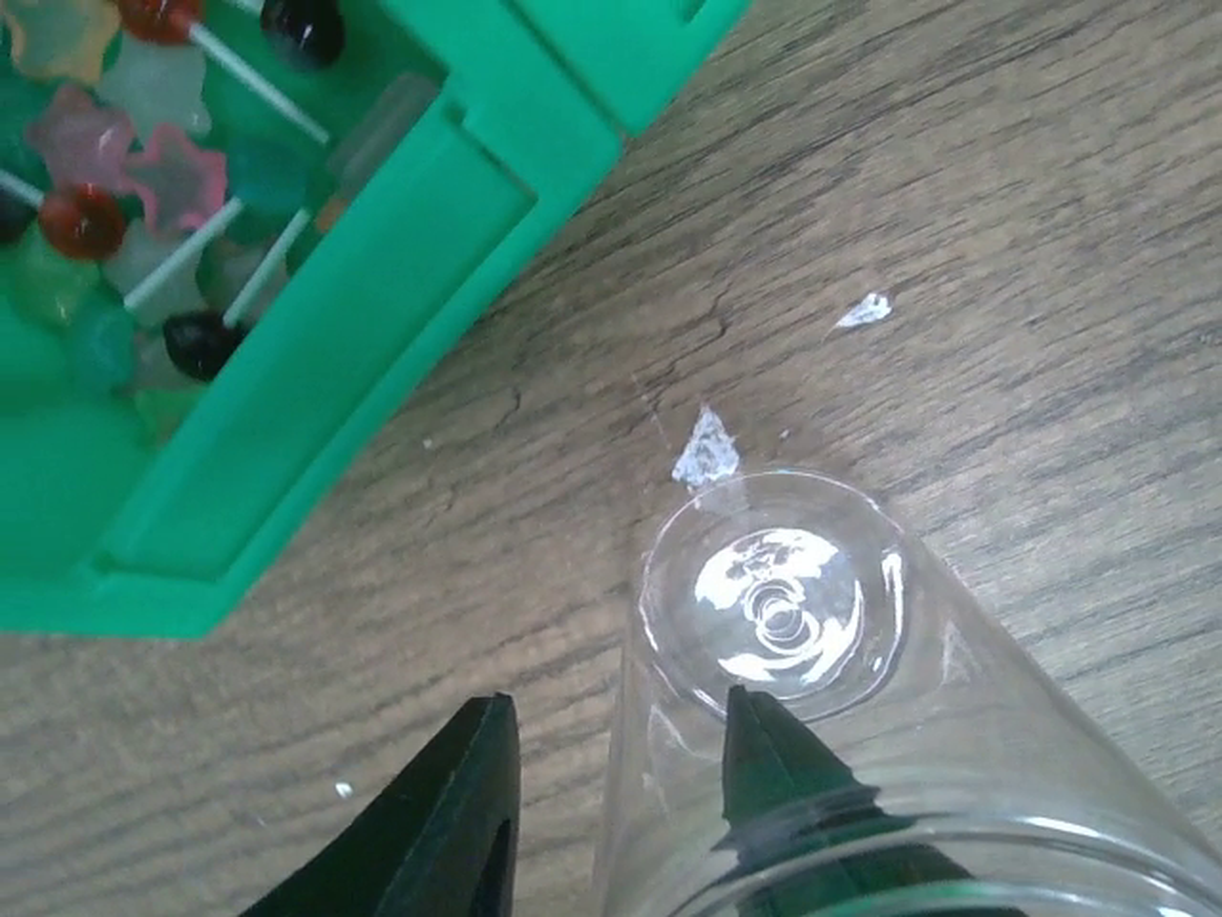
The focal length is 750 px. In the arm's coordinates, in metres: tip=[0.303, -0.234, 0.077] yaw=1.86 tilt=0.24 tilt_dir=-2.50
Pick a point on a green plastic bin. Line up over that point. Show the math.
Green plastic bin: at (134, 535)
Spot straight below the gripper: (650, 557)
Error right in the picture ≈ -0.082 m
Error up in the picture ≈ 0.018 m
Picture right, in the arm's axes = (cos(yaw), sin(yaw)) = (cos(1.86), sin(1.86)) = (-0.285, 0.958)
Picture up, in the arm's axes = (-sin(yaw), cos(yaw)) = (-0.958, -0.285)
Move = error right * picture right + error up * picture up = -0.082 * (-0.285, 0.958) + 0.018 * (-0.958, -0.285) = (0.006, -0.084) m
Goal = tip + move = (0.303, -0.234) + (0.006, -0.084) = (0.309, -0.318) m
Length of the move = sqrt(0.006^2 + (-0.084)^2) = 0.084 m
Lined up to begin with (within 0.02 m)? 0.084 >= 0.02, so no
